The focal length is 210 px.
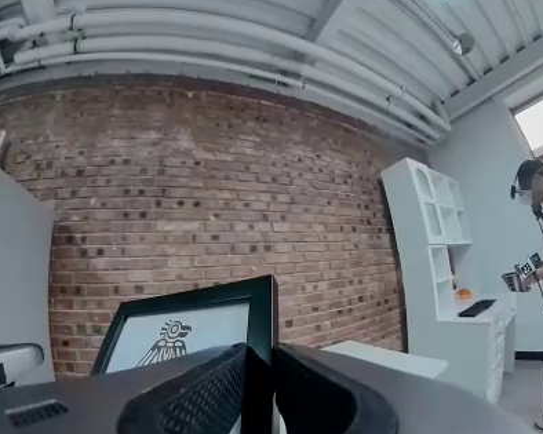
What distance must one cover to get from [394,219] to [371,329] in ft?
2.67

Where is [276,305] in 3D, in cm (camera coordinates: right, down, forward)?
(0.3, 5.3, 11.8)

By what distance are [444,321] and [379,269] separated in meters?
0.56

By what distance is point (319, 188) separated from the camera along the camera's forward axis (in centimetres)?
135.0

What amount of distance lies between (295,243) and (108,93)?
147.7 cm

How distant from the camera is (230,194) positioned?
3.605 feet

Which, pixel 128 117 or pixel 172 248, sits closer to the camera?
pixel 172 248

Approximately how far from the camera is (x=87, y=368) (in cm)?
56.6

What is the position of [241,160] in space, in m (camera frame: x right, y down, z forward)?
(-0.169, -0.329, 1.193)

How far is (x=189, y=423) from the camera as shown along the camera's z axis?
0.05 metres

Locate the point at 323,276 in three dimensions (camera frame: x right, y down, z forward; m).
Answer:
(0.303, 0.339, 1.156)

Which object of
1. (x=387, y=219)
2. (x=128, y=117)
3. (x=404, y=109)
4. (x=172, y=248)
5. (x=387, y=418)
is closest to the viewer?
(x=387, y=418)

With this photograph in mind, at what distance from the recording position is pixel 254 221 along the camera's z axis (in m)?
1.10

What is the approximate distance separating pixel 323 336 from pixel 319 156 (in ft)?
3.83

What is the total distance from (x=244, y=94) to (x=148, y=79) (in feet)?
2.15

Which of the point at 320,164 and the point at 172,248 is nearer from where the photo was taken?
the point at 172,248

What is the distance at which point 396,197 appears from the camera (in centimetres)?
144.2

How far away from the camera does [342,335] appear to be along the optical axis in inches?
42.38

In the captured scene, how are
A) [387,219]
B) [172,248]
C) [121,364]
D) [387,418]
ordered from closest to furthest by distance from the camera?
[387,418] → [121,364] → [172,248] → [387,219]

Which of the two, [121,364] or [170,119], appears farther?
[170,119]

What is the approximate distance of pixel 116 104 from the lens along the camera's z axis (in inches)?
39.64

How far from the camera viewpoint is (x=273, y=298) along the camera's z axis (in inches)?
4.75

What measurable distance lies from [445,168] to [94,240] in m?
3.12
